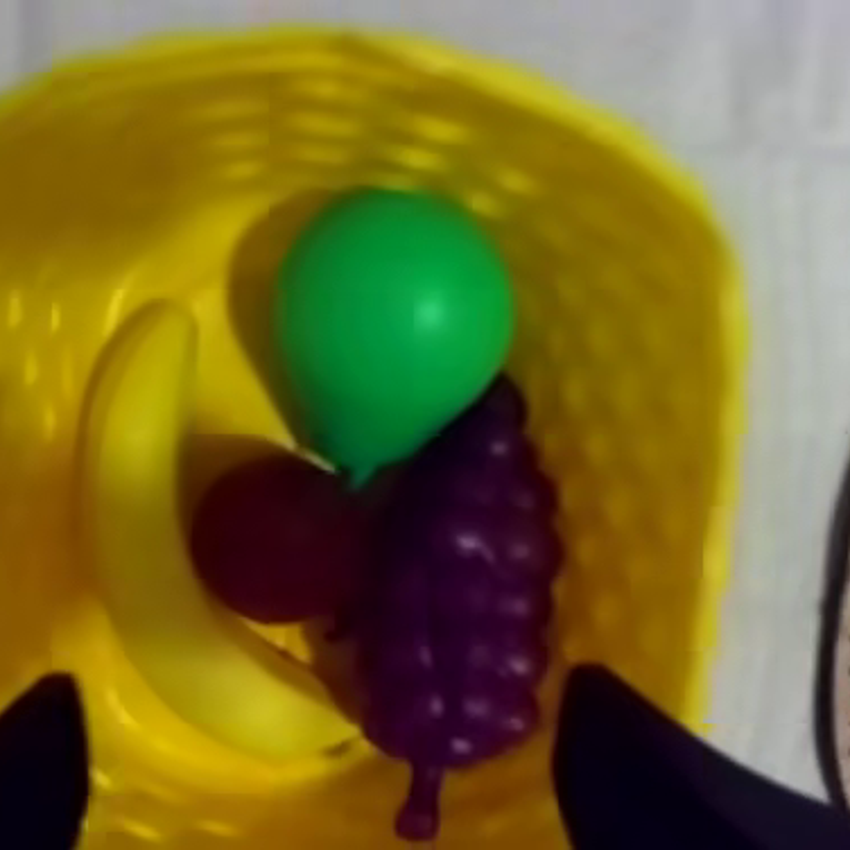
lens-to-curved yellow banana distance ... 25.1 centimetres
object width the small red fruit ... 5.1 centimetres
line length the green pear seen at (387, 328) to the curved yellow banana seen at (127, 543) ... 9.9 centimetres
